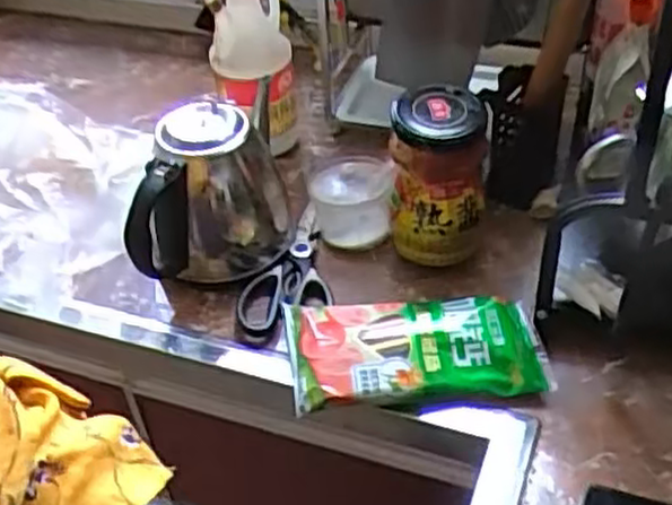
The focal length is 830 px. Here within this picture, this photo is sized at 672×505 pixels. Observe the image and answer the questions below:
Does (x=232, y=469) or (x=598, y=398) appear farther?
(x=232, y=469)

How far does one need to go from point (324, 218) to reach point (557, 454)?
320 millimetres

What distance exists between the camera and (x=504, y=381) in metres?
0.674

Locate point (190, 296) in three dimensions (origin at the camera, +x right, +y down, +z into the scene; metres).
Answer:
(-0.138, 0.042, 0.783)

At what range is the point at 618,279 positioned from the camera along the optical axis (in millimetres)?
741

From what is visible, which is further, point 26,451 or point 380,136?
point 380,136

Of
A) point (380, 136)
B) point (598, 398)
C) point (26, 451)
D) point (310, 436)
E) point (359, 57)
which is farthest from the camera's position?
point (359, 57)

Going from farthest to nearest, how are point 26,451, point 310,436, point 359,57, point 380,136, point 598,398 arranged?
1. point 359,57
2. point 380,136
3. point 310,436
4. point 598,398
5. point 26,451

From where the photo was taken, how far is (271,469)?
0.809 m

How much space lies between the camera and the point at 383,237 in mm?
823

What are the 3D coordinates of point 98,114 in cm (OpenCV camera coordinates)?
(-30.7, -17.8, 107.1)

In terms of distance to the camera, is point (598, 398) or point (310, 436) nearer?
point (598, 398)

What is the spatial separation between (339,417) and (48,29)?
33.84 inches

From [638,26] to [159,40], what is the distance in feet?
2.300

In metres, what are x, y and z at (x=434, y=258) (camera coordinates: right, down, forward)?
(0.093, 0.005, 0.783)

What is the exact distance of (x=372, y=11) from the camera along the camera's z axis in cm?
116.4

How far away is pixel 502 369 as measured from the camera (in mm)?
677

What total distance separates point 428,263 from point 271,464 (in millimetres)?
247

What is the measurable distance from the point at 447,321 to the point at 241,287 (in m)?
0.197

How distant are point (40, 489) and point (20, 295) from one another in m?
0.468

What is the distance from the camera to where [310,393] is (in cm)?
65.7

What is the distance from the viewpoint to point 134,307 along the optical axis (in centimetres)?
78.2

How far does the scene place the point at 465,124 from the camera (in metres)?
0.731
